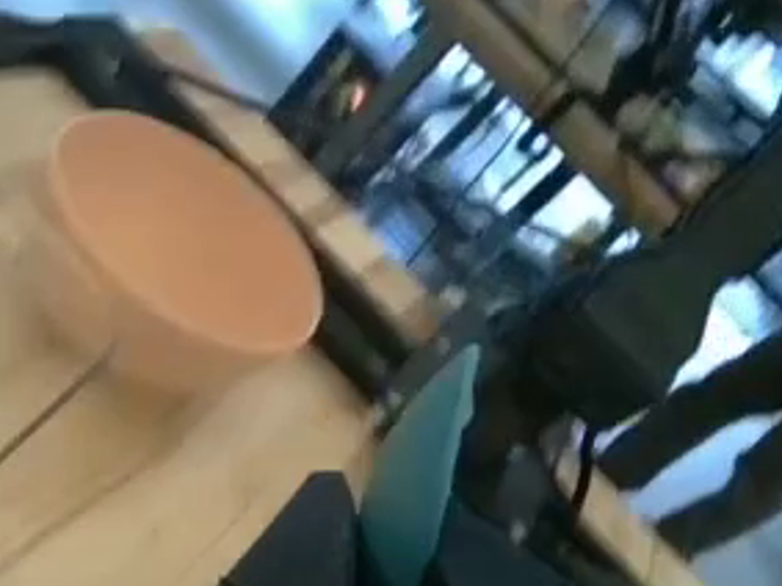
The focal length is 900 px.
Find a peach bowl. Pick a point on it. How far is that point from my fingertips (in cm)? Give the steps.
Where the fingertips would meet: at (373, 514), depth ≈ 11.0 cm
Peach bowl: at (180, 261), depth ≈ 48.1 cm
Ahead = object depth − fingertip depth = 48.1 − 11.0 = 37.1 cm
Right of the fingertips ≈ -6.9 cm
Down from the fingertips ≈ -7.1 cm
Distance = √(ahead² + right² + down²) = √(37.1² + (-6.9)² + (-7.1)²) = 38.4 cm
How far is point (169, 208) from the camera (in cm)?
47.8
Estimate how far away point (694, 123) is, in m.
1.77
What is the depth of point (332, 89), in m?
2.38
